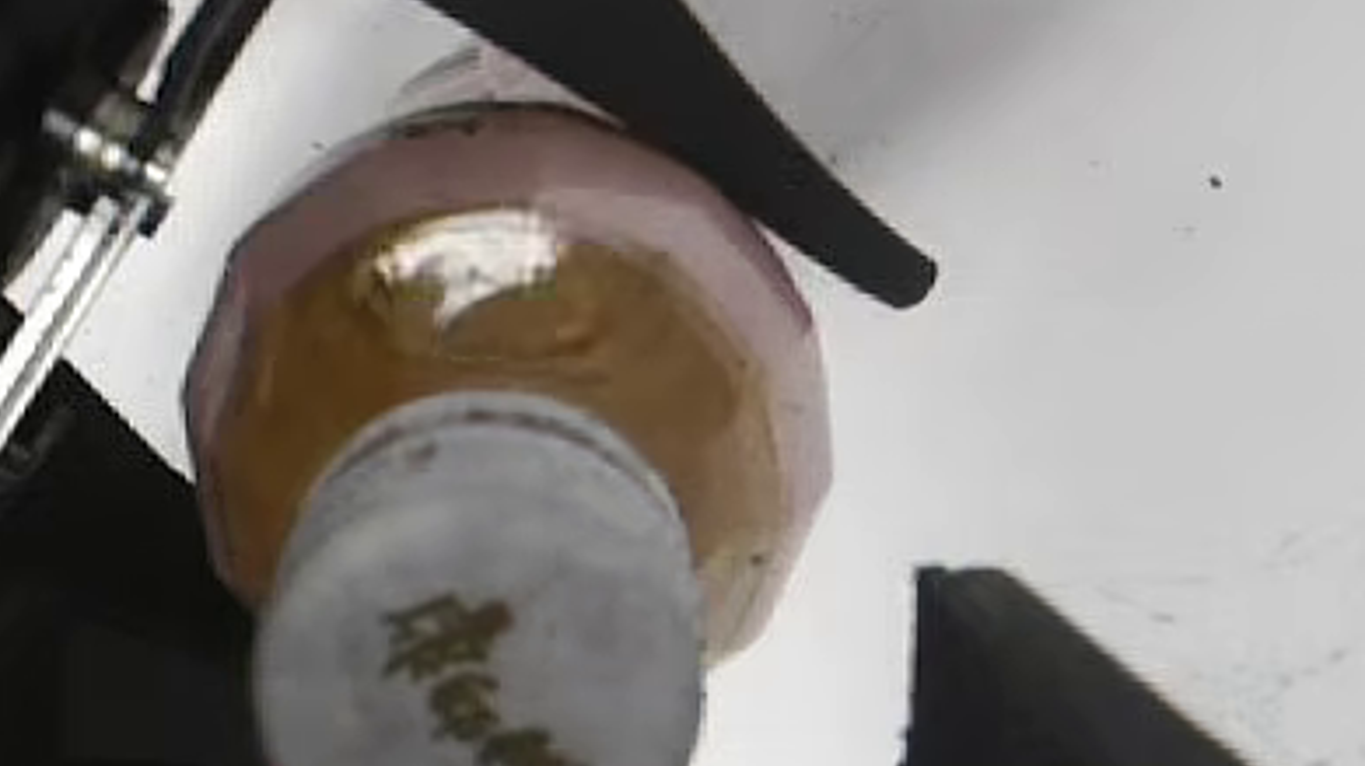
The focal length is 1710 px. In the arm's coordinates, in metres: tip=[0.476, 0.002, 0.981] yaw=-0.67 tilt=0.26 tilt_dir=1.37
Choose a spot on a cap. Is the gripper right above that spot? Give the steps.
Cap: at (477, 641)
Going straight down, the gripper lands at: (493, 707)
Error right in the image ≈ 0.000 m
Error up in the image ≈ 0.009 m
Image right, in the arm's axes = (cos(yaw), sin(yaw)) = (cos(-0.67), sin(-0.67)) = (0.784, -0.621)
Image up, in the arm's axes = (-sin(yaw), cos(yaw)) = (0.621, 0.784)
Move = error right × image right + error up × image up = 0.000 × (0.784, -0.621) + 0.009 × (0.621, 0.784) = (0.006, 0.007) m
Goal = tip + move = (0.476, 0.002) + (0.006, 0.007) = (0.482, 0.009) m
Length of the move = √(0.006² + 0.007²) = 0.009 m
Lined up (within 0.02 m)? 0.009 < 0.02, so yes
